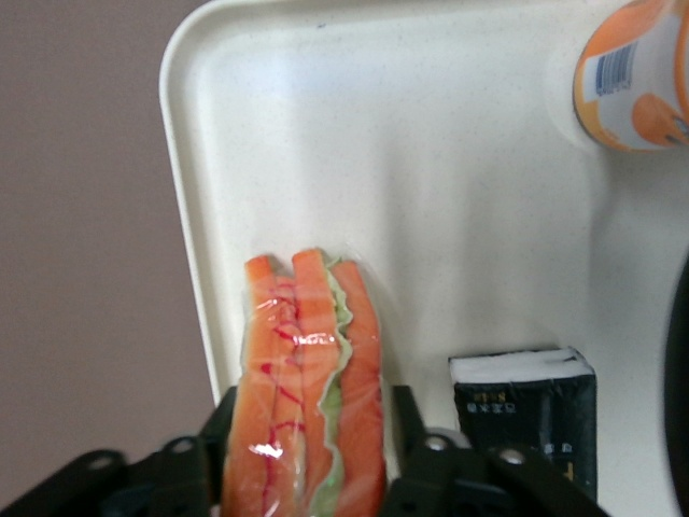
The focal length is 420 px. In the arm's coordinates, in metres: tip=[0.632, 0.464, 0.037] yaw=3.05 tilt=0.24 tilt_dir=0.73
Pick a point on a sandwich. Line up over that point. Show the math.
Sandwich: pixel (310, 389)
Spot straight below the gripper: (341, 350)
Offset right in the image: about 0.002 m
Offset up in the image: about 0.022 m (as if seen from straight overhead; perspective puts the point's pixel below the landing spot)
Image right, in the arm's axes = (cos(yaw), sin(yaw)) = (cos(3.05), sin(3.05)) = (-0.996, 0.091)
Image up, in the arm's axes = (-sin(yaw), cos(yaw)) = (-0.091, -0.996)
Move = offset right * image right + offset up * image up = 0.002 * (-0.996, 0.091) + 0.022 * (-0.091, -0.996) = (-0.004, -0.022) m
Target = tip + move = (0.632, 0.464) + (-0.004, -0.022) = (0.628, 0.442) m
Distance to move = sqrt((-0.004)^2 + (-0.022)^2) = 0.022 m
Lined up to begin with (within 0.02 m)? 0.022 >= 0.02, so no
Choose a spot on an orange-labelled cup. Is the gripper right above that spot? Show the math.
Orange-labelled cup: pixel (635, 75)
Spot straight below the gripper: (341, 350)
Offset right in the image: about 0.089 m
Offset up in the image: about 0.110 m
Image right, in the arm's axes = (cos(yaw), sin(yaw)) = (cos(3.05), sin(3.05)) = (-0.996, 0.091)
Image up, in the arm's axes = (-sin(yaw), cos(yaw)) = (-0.091, -0.996)
Move = offset right * image right + offset up * image up = 0.089 * (-0.996, 0.091) + 0.110 * (-0.091, -0.996) = (-0.099, -0.101) m
Target = tip + move = (0.632, 0.464) + (-0.099, -0.101) = (0.533, 0.363) m
Distance to move = sqrt((-0.099)^2 + (-0.101)^2) = 0.141 m
Lined up (within 0.02 m)? 0.141 >= 0.02, so no
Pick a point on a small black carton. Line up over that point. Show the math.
Small black carton: pixel (524, 414)
Spot straight below the gripper: (341, 350)
Offset right in the image: about 0.075 m
Offset up in the image: about -0.007 m
Image right, in the arm's axes = (cos(yaw), sin(yaw)) = (cos(3.05), sin(3.05)) = (-0.996, 0.091)
Image up, in the arm's axes = (-sin(yaw), cos(yaw)) = (-0.091, -0.996)
Move = offset right * image right + offset up * image up = 0.075 * (-0.996, 0.091) + (-0.007) * (-0.091, -0.996) = (-0.074, 0.014) m
Target = tip + move = (0.632, 0.464) + (-0.074, 0.014) = (0.558, 0.478) m
Distance to move = sqrt((-0.074)^2 + 0.014^2) = 0.075 m
Lined up to begin with (within 0.02 m)? 0.075 >= 0.02, so no
